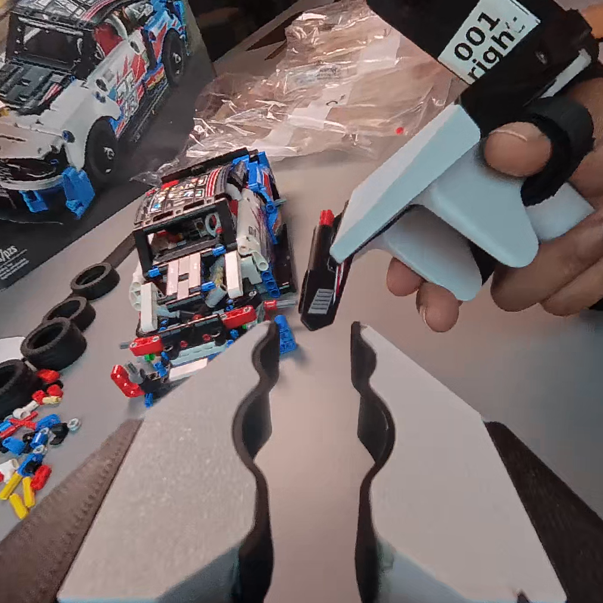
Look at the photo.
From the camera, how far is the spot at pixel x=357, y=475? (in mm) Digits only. 217
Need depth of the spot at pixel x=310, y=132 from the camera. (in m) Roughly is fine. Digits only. 0.53
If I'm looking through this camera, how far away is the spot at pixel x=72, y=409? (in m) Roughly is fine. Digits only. 0.33
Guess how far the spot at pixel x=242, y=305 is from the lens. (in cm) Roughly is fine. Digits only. 32
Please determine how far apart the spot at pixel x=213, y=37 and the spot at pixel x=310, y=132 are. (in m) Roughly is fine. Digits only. 0.59
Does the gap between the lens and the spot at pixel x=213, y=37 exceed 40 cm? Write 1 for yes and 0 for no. 1
